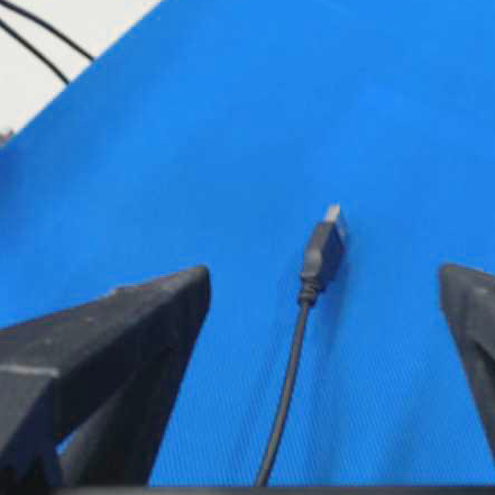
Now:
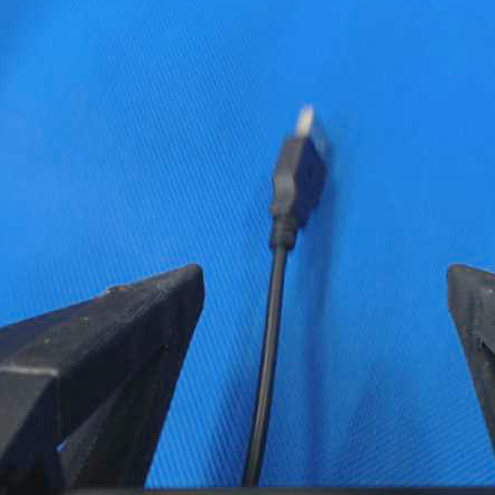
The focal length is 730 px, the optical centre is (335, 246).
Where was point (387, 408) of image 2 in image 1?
[372, 440]
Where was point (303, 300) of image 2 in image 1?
[318, 353]
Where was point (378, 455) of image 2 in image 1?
[362, 474]
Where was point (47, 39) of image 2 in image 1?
[148, 137]
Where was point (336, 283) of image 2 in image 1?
[344, 345]
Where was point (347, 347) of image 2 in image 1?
[347, 392]
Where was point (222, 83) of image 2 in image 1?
[276, 187]
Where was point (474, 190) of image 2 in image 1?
hidden
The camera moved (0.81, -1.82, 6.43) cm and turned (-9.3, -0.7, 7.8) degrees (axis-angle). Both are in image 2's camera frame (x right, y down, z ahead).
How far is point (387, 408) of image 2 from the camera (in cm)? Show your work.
In image 1: (372, 440)
Lens distortion: small
With the camera's turn undone = (372, 440) rotated by (9.3, 0.7, -7.8) degrees = (397, 311)
Shift in y = 311 − 408 = -97 px
Pixels from centre = 311 − 246 = 65 px
Depth = (focal length × move down − pixels from centre × move ahead) ÷ shift = (730 × (-1.82) − 65 × 6.43) ÷ (-97) = (-1328.6 − 417.95) ÷ (-97) = -1746.55 ÷ (-97) = 18.0 cm
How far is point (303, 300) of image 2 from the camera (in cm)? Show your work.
In image 1: (318, 353)
Lens distortion: small
With the camera's turn undone = (318, 353) rotated by (9.3, 0.7, -7.8) degrees = (334, 235)
Shift in y = 235 − 300 = -65 px
Pixels from centre = 235 − 246 = -11 px
Depth = (focal length × move down − pixels from centre × move ahead) ÷ shift = (730 × (-1.82) − (-11) × 6.43) ÷ (-65) = (-1328.6 − (-70.73)) ÷ (-65) = -1257.87 ÷ (-65) = 19.4 cm
